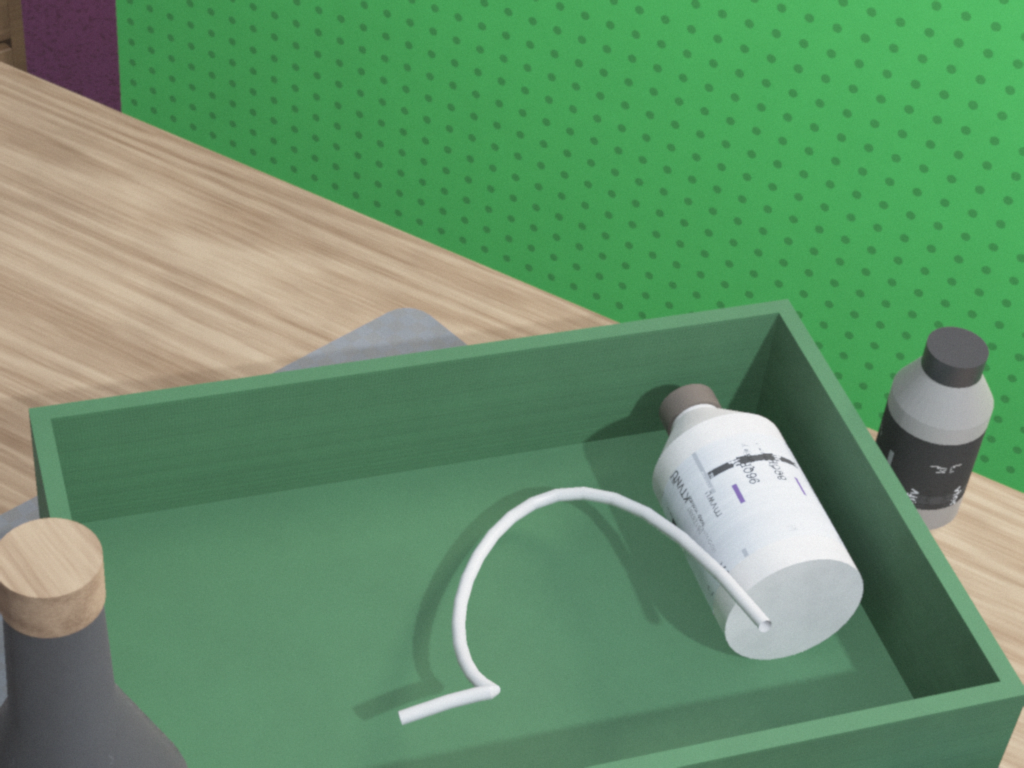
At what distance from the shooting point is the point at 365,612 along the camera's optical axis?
0.955 metres

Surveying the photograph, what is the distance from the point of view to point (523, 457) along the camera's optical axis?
3.411 ft

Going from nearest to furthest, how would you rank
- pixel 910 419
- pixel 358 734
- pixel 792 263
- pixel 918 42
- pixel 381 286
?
pixel 358 734
pixel 910 419
pixel 381 286
pixel 918 42
pixel 792 263

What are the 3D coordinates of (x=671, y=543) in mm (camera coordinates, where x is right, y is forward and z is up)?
(78, 1005, -78)

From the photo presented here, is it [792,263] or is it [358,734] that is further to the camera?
[792,263]

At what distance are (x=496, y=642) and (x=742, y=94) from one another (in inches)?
19.28

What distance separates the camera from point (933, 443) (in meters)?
0.990

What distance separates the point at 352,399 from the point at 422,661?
0.132m

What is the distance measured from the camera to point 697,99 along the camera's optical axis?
1.320 metres

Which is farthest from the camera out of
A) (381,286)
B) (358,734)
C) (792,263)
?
(792,263)

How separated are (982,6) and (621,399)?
1.131 feet

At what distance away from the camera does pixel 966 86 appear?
1.217 m

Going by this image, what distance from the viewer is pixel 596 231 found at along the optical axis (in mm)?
1429

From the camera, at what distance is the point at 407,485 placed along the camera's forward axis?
1.018 metres

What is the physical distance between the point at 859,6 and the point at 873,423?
1.035 ft

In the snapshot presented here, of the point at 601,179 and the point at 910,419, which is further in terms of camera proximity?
the point at 601,179

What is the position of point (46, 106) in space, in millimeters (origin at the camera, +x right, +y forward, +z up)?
(-280, 1229, 167)

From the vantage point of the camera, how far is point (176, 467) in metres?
0.975

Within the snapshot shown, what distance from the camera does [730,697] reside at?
3.074ft

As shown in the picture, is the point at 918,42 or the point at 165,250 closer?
the point at 165,250

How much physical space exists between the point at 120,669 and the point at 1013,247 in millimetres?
635

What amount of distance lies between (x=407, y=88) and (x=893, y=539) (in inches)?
24.50

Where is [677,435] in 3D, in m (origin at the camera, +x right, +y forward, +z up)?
(0.080, 0.981, -0.025)
